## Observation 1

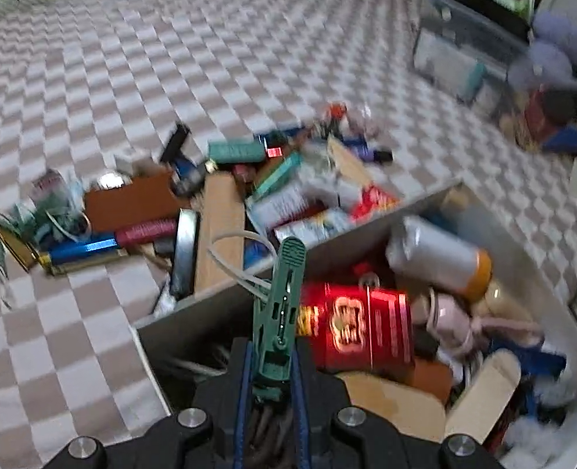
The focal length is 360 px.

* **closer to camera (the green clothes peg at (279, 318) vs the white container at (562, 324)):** green clothes peg
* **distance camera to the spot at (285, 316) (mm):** 124
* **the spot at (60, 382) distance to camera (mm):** 232
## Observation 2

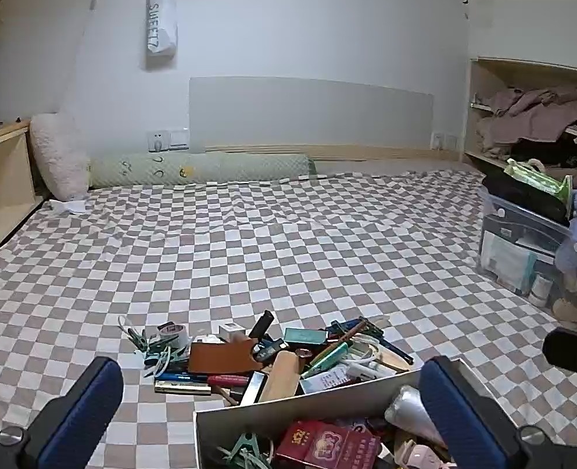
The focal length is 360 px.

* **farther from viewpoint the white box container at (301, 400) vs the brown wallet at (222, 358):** brown wallet
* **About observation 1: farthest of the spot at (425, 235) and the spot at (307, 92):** spot at (307, 92)
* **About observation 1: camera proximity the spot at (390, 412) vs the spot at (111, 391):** spot at (390, 412)
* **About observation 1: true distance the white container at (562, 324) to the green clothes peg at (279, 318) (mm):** 290
